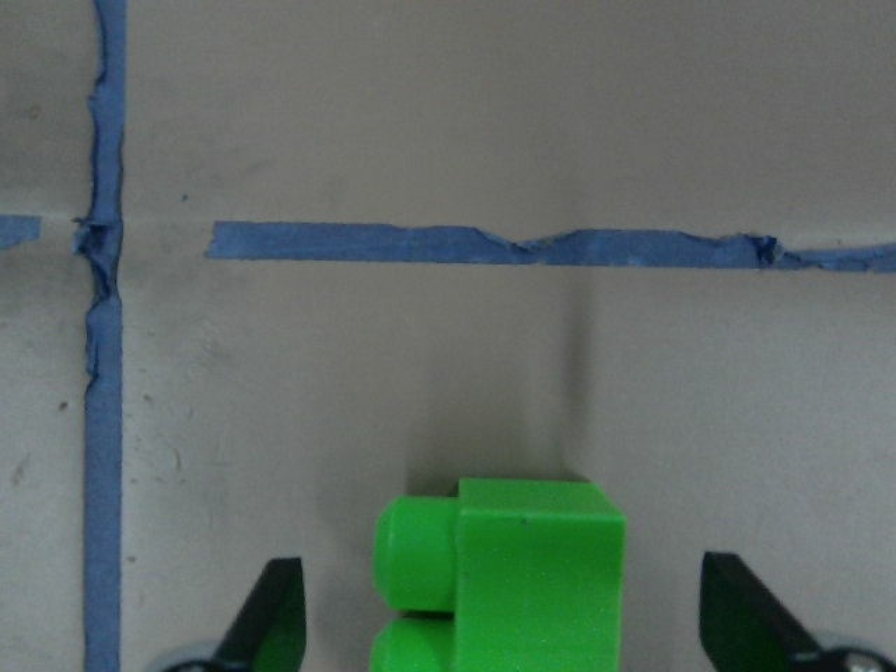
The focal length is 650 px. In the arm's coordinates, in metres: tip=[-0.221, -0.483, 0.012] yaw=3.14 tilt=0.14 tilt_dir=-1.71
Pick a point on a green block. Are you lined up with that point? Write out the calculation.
Green block: at (527, 573)
Where the gripper would land: (498, 570)
Offset right in the picture ≈ 0.005 m
Offset up in the picture ≈ 0.004 m
Picture right, in the arm's axes = (cos(yaw), sin(yaw)) = (cos(3.14), sin(3.14)) = (-1.000, 0.002)
Picture up, in the arm's axes = (-sin(yaw), cos(yaw)) = (-0.002, -1.000)
Move = offset right × picture right + offset up × picture up = 0.005 × (-1.000, 0.002) + 0.004 × (-0.002, -1.000) = (-0.005, -0.004) m
New position = tip + move = (-0.221, -0.483) + (-0.005, -0.004) = (-0.226, -0.487) m
Length of the move = √((-0.005)² + (-0.004)²) = 0.006 m
Lined up (within 0.02 m)? 0.006 < 0.02, so yes
